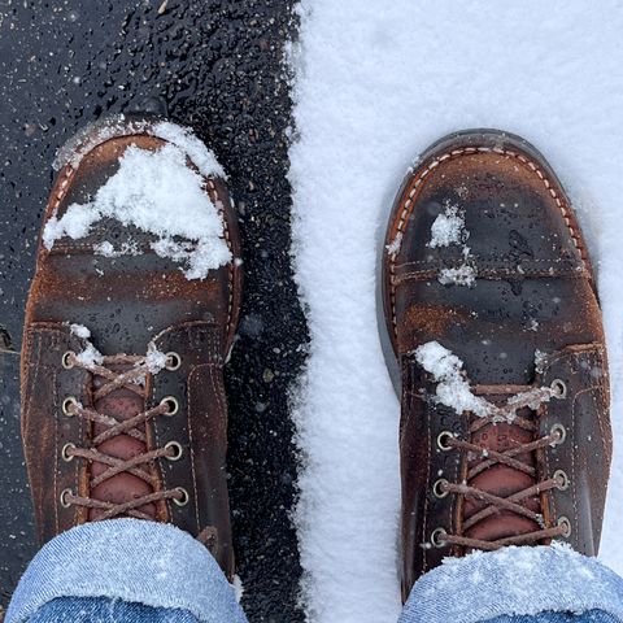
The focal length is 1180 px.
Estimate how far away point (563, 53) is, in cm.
58.7
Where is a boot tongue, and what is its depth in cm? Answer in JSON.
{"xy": [120, 449], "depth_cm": 58.1}
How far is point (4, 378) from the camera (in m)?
0.65
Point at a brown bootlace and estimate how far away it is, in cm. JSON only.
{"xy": [116, 430], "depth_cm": 57.7}
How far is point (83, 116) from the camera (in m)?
0.62
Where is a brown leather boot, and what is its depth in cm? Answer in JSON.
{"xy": [492, 357], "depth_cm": 58.0}
